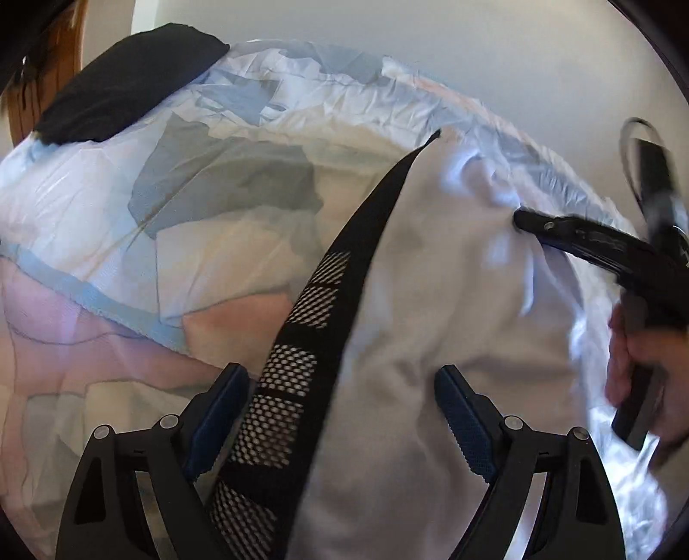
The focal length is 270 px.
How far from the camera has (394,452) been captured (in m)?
0.090

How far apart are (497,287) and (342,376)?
0.343 ft

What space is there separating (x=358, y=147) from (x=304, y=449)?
0.238m

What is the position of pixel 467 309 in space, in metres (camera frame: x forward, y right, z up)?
(0.126, 0.065, -0.007)

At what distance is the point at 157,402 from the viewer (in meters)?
0.085

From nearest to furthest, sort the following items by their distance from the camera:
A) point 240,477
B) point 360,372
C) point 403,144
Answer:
1. point 240,477
2. point 360,372
3. point 403,144

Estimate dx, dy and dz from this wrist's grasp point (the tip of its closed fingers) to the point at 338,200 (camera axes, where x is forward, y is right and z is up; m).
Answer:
(0.043, -0.003, 0.100)

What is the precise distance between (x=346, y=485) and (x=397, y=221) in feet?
0.409

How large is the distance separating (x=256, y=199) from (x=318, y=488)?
15.8cm

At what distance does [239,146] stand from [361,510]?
24.3cm

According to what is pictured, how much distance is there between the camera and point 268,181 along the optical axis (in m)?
0.163

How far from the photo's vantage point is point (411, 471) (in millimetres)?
88

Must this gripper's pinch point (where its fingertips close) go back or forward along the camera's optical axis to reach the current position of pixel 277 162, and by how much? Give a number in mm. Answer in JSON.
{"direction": "forward", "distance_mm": 45}

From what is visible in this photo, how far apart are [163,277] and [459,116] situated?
0.422 metres

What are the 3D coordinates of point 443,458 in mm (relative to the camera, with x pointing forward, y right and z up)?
(94, 44, -71)

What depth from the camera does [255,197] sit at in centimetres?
15.3

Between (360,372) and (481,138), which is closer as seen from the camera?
(360,372)

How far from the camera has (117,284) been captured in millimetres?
98

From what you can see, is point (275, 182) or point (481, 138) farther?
point (481, 138)

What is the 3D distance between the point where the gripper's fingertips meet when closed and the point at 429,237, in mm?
81

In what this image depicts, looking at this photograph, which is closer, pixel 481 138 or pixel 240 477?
pixel 240 477

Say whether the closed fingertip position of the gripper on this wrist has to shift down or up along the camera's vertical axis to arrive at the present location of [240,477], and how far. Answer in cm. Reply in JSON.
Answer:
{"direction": "down", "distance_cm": 2.3}

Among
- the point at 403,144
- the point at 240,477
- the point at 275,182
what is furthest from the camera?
the point at 403,144

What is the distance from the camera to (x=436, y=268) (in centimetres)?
12.8

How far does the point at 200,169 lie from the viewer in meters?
0.151

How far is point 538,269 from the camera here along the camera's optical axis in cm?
15.4

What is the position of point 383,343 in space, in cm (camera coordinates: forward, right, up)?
(10.7, 1.7, -2.0)
